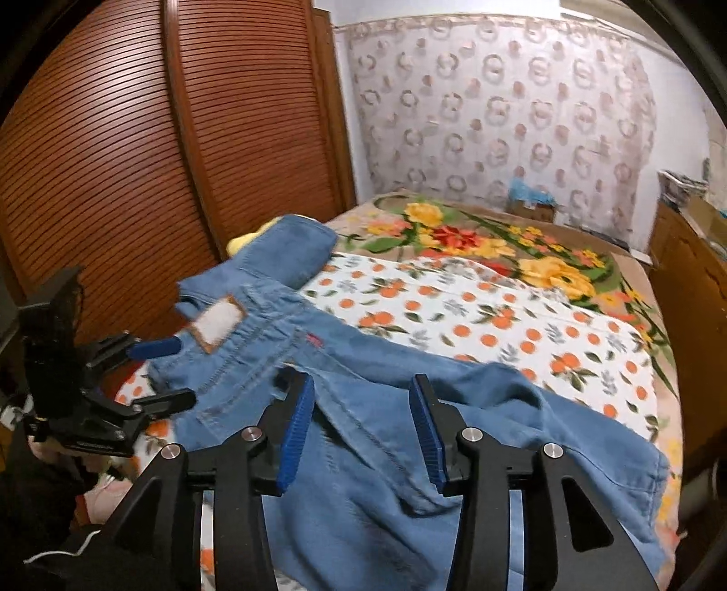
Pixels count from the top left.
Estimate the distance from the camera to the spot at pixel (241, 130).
approx. 0.77 meters
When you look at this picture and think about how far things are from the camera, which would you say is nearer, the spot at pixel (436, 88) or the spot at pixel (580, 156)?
the spot at pixel (580, 156)
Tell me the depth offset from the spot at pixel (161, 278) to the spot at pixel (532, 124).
approx. 0.61 meters
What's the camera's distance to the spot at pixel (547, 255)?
approx. 0.88 meters
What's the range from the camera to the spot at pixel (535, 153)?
approx. 1.42 meters
